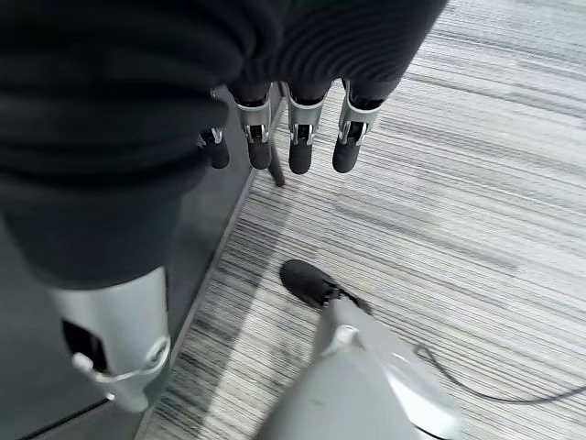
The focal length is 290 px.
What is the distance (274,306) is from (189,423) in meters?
0.268

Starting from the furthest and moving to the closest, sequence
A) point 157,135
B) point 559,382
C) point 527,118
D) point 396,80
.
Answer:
point 527,118
point 559,382
point 396,80
point 157,135

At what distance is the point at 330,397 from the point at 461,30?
831 millimetres

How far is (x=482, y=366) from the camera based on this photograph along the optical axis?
0.492 m

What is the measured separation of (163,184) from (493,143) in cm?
69.9

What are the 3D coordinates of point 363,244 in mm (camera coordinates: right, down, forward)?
(170, 20, 572)

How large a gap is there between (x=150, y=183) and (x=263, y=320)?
54.2cm

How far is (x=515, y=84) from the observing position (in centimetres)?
58.9

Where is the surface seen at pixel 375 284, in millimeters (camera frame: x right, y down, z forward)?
(186, 96, 550)

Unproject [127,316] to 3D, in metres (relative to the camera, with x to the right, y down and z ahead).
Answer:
(-0.037, 0.020, 0.072)

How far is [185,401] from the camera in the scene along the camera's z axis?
1.850 ft

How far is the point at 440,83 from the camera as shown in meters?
0.621

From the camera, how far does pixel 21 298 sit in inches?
6.25

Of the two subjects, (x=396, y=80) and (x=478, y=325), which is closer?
(x=396, y=80)

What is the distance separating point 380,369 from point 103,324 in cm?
14.5

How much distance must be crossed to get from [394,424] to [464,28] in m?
0.832

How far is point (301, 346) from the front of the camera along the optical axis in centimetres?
54.7

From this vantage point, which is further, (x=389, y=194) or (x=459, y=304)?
(x=389, y=194)

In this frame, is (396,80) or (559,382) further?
(559,382)

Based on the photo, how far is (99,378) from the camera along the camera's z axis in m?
0.078

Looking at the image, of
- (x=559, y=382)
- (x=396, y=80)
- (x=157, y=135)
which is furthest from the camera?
(x=559, y=382)

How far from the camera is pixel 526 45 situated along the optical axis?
0.603m

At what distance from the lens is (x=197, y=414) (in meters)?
0.554
